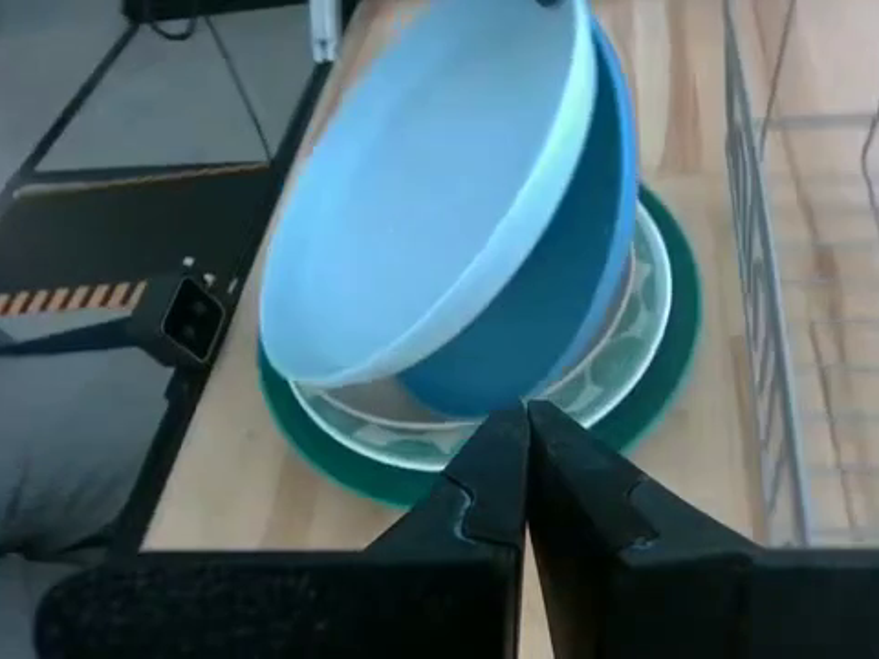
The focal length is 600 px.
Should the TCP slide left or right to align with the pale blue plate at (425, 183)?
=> left
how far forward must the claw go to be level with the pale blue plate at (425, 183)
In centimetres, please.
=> 17.1 centimetres
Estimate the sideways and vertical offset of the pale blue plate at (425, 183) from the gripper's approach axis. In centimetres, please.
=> left: 3.9 centimetres, then up: 2.2 centimetres
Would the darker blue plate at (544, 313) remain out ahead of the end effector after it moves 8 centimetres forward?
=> yes
